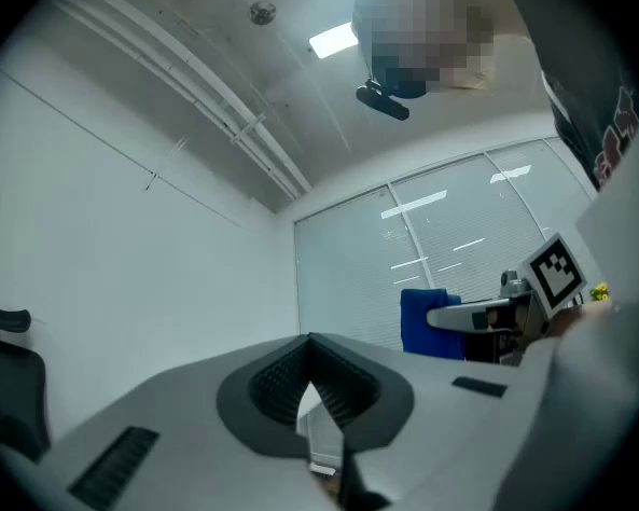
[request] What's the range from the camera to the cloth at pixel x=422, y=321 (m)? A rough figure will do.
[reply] roughly 0.18 m
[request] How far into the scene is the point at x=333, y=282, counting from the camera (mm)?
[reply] roughly 1408 mm
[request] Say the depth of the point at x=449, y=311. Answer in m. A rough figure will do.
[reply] roughly 0.15 m
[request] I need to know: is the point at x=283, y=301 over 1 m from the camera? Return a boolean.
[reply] true
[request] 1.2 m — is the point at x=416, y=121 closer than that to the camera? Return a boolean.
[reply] false
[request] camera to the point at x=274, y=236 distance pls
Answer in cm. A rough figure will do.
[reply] roughly 194 cm
